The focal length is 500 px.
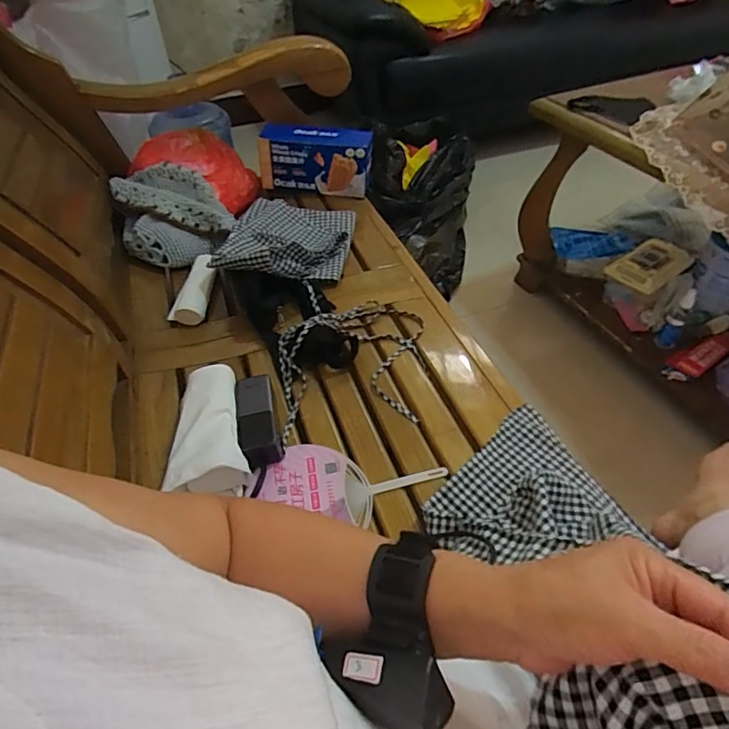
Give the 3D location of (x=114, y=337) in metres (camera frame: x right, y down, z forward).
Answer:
(-0.405, -0.045, 0.797)

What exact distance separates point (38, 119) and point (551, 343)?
118.2 centimetres

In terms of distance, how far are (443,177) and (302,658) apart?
1.36m

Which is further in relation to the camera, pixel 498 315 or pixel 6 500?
pixel 498 315

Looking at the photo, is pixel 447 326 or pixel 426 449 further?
pixel 447 326

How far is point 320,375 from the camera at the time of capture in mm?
806

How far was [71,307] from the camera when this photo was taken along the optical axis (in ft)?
2.26

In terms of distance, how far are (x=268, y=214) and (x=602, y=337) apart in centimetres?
76.9

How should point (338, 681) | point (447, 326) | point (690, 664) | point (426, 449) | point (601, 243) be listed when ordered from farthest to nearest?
point (601, 243)
point (447, 326)
point (426, 449)
point (338, 681)
point (690, 664)

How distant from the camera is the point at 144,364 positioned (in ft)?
2.68

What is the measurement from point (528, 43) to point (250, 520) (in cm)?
190.6

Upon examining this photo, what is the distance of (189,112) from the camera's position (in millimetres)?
1279

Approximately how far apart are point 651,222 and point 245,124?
1620mm

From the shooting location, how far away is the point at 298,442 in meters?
0.74

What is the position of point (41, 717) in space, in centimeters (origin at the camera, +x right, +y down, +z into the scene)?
(-10.1, 11.0, 15.8)

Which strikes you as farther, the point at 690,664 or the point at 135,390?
the point at 135,390

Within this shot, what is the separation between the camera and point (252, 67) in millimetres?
1057

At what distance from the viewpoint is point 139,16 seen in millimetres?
1435

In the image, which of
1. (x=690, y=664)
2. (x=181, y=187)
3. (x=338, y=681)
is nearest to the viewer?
(x=690, y=664)

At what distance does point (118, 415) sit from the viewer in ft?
2.43

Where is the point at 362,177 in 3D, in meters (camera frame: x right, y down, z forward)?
(-0.007, -0.437, 1.158)

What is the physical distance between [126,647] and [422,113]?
172.5 cm

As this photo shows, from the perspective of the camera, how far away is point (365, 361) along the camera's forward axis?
2.610ft
